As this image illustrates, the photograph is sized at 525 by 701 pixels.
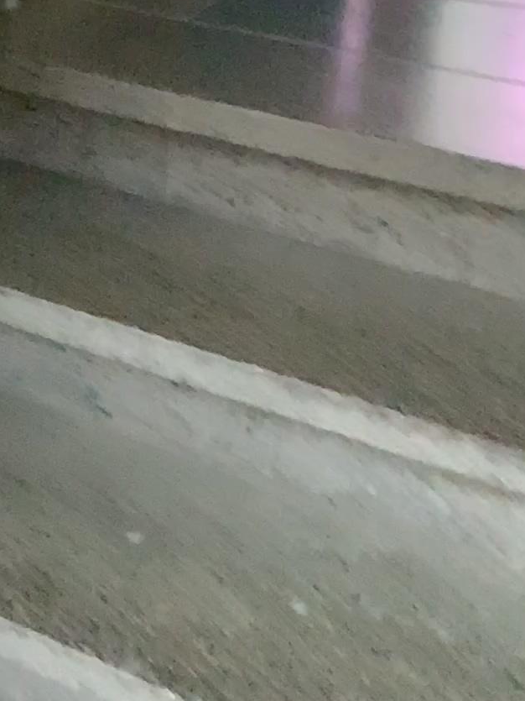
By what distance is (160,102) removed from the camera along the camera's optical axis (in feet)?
5.58

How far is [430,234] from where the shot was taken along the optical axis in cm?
161

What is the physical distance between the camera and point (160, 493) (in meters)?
1.44

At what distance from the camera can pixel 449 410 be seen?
4.40ft

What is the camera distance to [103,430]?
1526mm

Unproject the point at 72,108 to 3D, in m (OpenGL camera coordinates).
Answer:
(-0.26, 0.33, -1.78)

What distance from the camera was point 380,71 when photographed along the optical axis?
1820mm

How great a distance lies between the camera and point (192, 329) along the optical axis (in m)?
1.43

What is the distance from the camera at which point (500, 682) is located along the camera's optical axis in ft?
4.03

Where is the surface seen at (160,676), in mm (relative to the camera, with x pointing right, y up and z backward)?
(-91, -286, -1201)

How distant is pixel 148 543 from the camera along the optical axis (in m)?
1.36
